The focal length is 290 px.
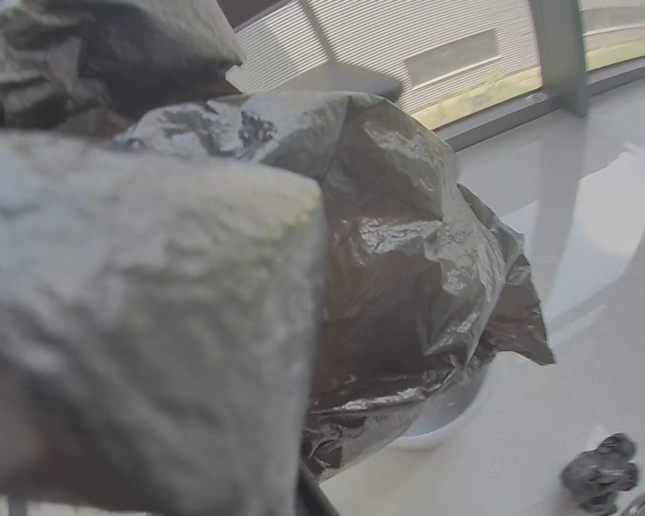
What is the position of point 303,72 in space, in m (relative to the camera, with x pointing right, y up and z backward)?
(-0.028, 0.467, -0.663)

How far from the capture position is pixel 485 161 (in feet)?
2.83

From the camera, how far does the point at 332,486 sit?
437 millimetres

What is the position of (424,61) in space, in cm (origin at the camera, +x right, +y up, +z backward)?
(34.3, 59.7, -80.4)

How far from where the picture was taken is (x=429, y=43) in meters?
0.77

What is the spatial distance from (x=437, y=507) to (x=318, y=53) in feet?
3.12

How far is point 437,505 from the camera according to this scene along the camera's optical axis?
0.37m

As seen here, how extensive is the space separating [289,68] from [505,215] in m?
0.65

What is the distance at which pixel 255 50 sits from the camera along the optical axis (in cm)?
60.5

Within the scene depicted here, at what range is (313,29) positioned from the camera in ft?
1.94

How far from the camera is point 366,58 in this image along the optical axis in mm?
764

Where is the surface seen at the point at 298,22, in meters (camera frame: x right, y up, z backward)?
(-0.026, 0.560, -0.582)

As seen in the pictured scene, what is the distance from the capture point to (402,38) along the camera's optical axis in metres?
0.74

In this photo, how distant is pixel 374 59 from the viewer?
77.2 cm
